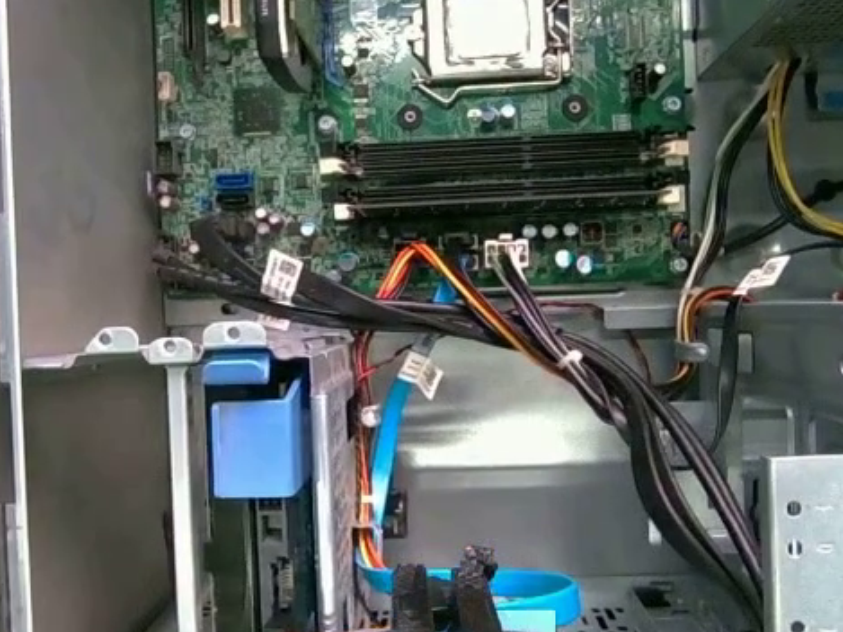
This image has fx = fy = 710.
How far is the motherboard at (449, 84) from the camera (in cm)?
32.7
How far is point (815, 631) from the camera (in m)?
0.18
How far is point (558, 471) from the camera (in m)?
0.34
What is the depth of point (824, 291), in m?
0.32
